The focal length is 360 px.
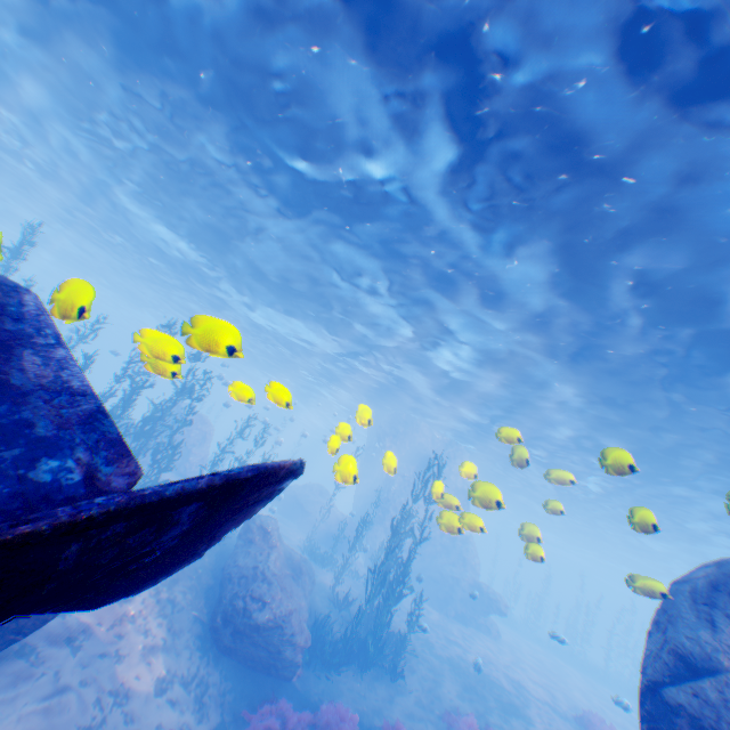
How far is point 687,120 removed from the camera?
22.0ft

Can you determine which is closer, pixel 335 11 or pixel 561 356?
pixel 335 11

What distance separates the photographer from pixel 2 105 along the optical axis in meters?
17.8

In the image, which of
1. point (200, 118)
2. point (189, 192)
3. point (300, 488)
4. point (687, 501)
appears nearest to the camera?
point (200, 118)

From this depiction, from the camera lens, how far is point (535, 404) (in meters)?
19.7

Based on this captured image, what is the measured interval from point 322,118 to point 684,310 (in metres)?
11.5

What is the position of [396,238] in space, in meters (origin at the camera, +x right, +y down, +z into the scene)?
(1.13, -4.55, 13.19)

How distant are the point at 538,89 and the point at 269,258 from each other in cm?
1441

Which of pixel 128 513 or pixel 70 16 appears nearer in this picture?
pixel 128 513

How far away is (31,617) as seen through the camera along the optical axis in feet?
21.0

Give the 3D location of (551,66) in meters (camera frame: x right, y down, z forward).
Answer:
(3.53, -5.65, 6.92)

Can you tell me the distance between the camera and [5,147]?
22.1 m

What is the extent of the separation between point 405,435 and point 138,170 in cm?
2585

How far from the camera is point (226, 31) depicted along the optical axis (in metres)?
9.25

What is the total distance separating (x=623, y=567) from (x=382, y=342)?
187ft

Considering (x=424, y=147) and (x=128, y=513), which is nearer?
(x=128, y=513)

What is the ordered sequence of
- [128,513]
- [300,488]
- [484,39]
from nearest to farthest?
[128,513], [484,39], [300,488]

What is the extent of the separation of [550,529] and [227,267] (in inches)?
2197

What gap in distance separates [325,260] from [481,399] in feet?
42.0

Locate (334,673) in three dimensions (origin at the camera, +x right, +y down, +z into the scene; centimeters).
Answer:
(-109, 1113, 1317)

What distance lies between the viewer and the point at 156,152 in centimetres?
1529

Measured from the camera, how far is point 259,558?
45.1ft

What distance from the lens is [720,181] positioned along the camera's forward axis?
7.29 metres
